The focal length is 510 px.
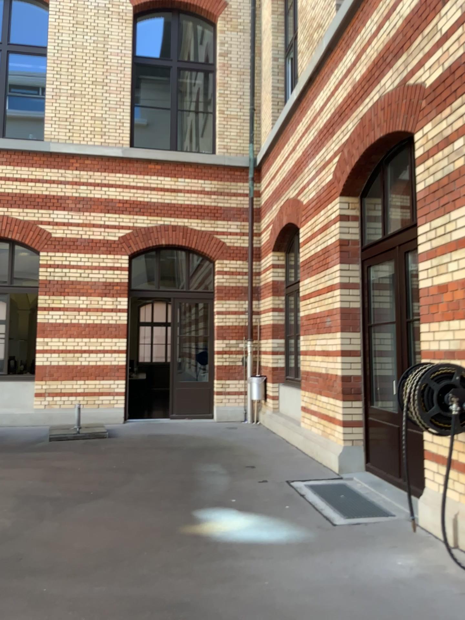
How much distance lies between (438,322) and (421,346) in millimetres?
290

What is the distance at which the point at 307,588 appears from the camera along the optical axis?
2.93 meters

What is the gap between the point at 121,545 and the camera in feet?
11.8

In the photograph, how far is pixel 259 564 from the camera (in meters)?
3.25

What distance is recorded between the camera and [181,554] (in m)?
3.43

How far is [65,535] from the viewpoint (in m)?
3.79

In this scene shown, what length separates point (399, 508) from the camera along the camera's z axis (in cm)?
429

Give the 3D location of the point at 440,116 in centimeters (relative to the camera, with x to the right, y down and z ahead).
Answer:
(155, -144, 384)

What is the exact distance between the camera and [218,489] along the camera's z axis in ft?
16.1

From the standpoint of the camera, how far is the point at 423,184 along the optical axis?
159 inches

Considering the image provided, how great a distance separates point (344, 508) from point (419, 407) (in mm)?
1497

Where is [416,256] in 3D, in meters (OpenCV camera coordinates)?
(1.49, -0.42, 4.17)

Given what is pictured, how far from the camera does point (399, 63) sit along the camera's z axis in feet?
14.9

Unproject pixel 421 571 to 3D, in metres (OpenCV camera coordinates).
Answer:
(1.13, 1.59, 3.10)
